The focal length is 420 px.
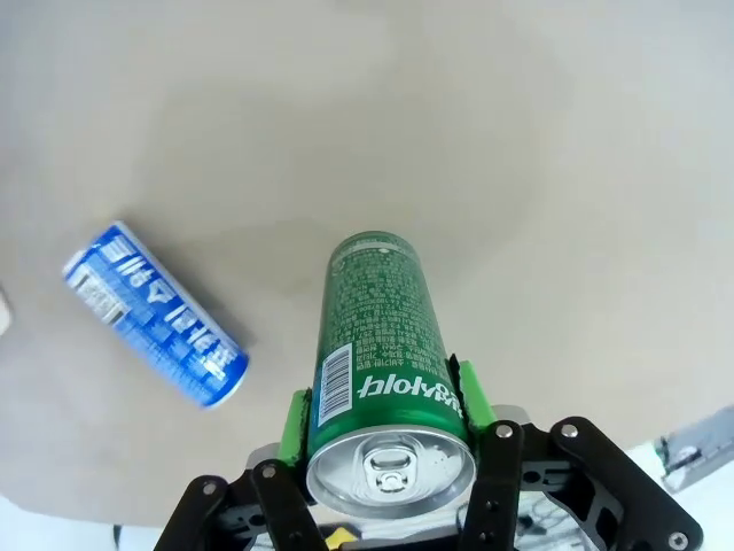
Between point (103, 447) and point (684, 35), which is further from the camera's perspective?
point (103, 447)

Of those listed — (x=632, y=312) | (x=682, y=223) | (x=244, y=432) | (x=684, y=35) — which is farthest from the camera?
(x=244, y=432)

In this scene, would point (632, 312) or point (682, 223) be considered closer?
point (682, 223)

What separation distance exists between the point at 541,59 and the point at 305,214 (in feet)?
0.557

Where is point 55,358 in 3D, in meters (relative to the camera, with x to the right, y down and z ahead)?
(-0.291, 0.071, 0.307)

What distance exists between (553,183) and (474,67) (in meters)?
0.089

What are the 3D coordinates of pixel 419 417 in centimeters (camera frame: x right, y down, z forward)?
(1.3, 3.5, 10.5)

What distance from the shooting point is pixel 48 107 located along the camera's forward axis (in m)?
0.199

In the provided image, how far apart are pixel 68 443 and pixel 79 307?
0.227 metres

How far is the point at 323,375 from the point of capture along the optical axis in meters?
0.131

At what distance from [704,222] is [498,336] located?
20.1cm

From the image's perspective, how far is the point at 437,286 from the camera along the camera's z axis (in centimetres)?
27.9

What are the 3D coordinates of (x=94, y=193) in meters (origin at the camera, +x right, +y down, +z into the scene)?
(-0.183, -0.060, 0.234)

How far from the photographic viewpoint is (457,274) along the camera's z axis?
0.275 meters

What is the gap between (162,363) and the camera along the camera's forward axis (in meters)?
0.237

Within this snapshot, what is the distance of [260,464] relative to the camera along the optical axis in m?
0.103

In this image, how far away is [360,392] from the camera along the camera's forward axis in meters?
0.114

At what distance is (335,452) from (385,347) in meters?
0.038

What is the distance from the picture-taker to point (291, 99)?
213 millimetres

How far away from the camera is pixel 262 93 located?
0.211 metres

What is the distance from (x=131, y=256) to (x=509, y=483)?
0.225 meters

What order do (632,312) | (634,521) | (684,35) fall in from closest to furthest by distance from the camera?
(634,521)
(684,35)
(632,312)
